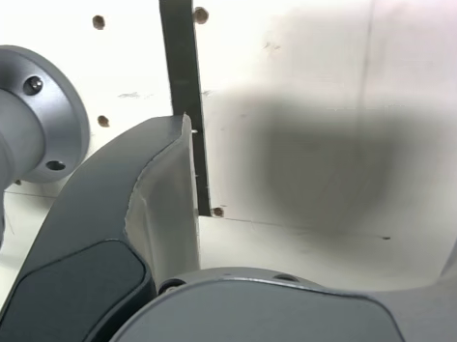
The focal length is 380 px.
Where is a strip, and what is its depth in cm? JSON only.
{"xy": [181, 75], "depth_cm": 23.0}
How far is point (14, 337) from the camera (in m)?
0.061
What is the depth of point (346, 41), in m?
0.194
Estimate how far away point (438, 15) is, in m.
0.177
